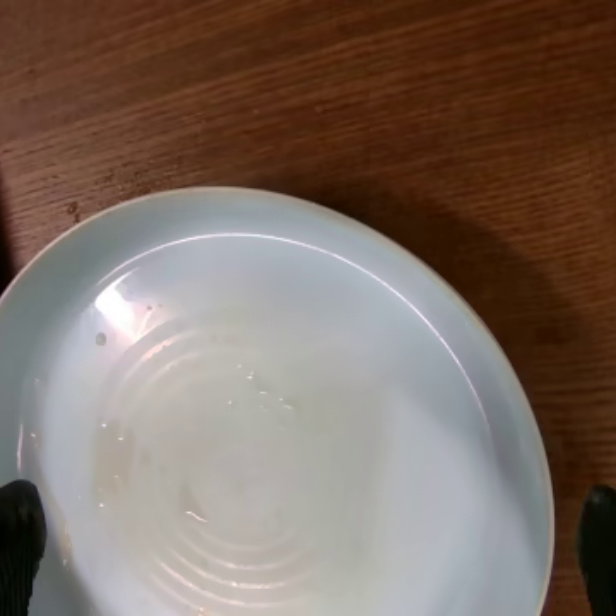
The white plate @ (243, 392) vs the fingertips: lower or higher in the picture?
In the picture, the white plate @ (243, 392) appears higher than the fingertips.
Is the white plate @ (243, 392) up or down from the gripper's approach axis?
Go down.
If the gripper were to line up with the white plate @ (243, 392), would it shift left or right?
For the white plate, it's left.
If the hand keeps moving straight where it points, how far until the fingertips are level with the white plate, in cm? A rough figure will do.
Estimated 8cm.
